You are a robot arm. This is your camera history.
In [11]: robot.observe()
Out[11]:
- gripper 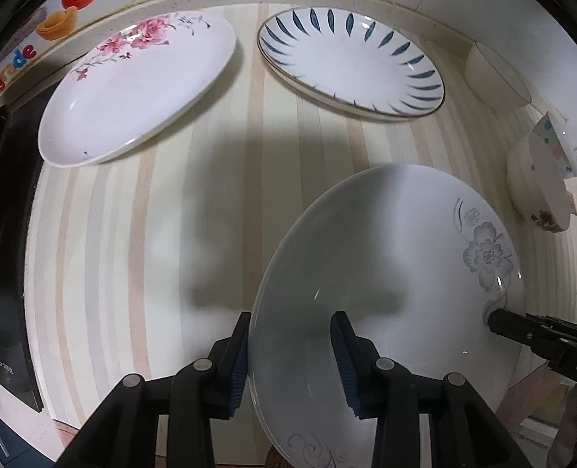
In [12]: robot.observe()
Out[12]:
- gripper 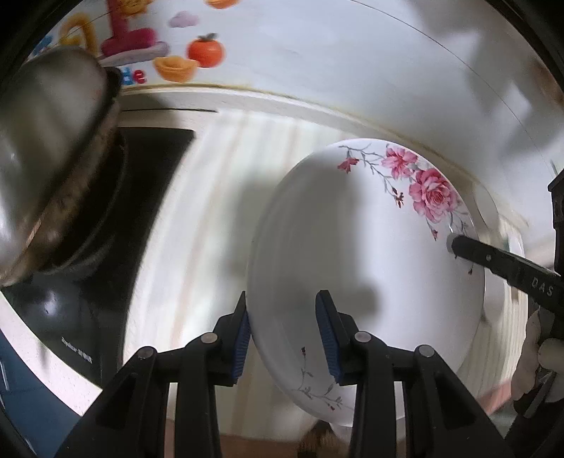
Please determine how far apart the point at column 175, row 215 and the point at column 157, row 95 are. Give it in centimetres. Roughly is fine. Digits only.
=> 26
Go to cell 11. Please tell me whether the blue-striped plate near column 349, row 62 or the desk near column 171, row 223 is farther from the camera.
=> blue-striped plate
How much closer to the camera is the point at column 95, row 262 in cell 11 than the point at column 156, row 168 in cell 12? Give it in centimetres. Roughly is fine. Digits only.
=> 12
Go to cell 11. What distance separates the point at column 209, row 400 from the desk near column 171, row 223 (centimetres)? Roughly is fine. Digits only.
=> 15
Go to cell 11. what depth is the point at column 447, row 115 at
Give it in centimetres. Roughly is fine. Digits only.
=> 22
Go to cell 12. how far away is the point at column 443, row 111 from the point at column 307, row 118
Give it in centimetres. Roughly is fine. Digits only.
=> 25
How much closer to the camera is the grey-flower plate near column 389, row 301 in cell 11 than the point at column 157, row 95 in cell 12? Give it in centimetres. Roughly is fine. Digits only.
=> 17
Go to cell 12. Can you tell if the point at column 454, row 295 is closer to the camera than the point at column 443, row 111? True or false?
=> True
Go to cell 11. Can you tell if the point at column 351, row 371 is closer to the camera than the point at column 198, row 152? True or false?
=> True
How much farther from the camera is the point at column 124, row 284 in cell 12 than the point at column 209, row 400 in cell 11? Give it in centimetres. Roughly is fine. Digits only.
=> 16
